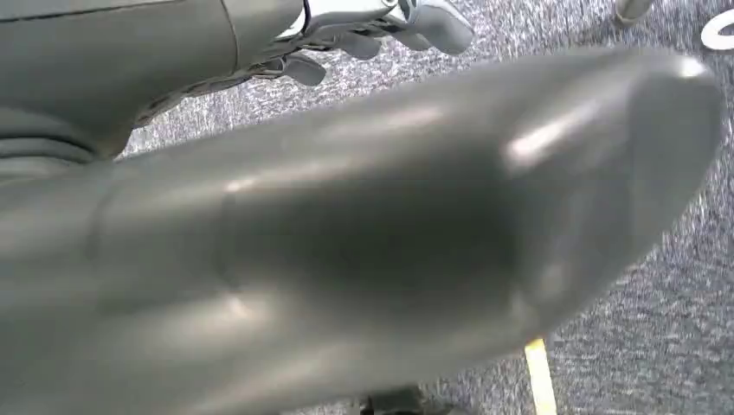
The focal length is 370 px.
further back: point x=679, y=268 or point x=372, y=73: point x=372, y=73
point x=591, y=24 depth (from camera) (mm): 390
point x=497, y=38 distance from viewpoint (mm): 426
point-to-point distance point x=372, y=73–point x=591, y=24 (mm): 252
